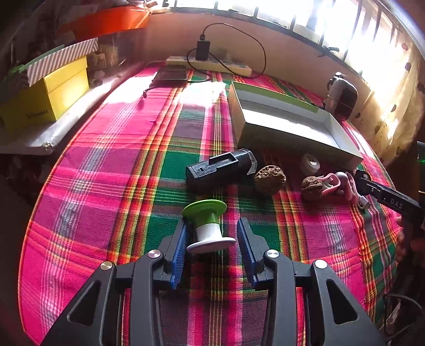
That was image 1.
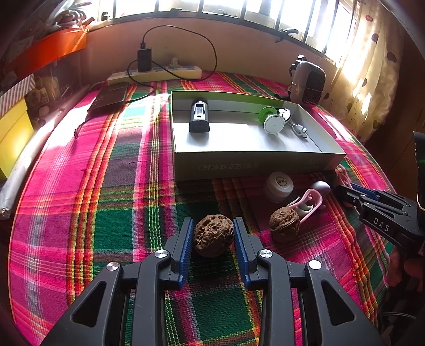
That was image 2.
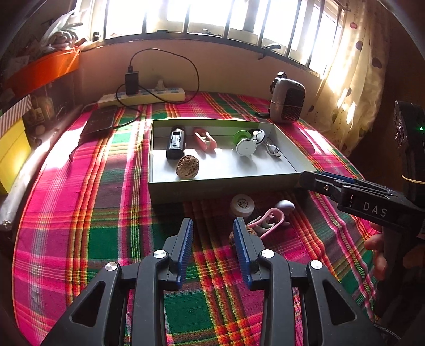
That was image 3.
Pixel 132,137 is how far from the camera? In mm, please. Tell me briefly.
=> 268 mm or so.
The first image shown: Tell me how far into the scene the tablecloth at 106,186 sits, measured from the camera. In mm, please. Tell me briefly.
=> The tablecloth at 106,186 sits about 136 mm away.
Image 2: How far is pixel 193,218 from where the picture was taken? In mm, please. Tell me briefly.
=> 134 mm or so.
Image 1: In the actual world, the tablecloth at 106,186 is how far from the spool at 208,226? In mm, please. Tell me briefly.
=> The distance is about 108 mm.
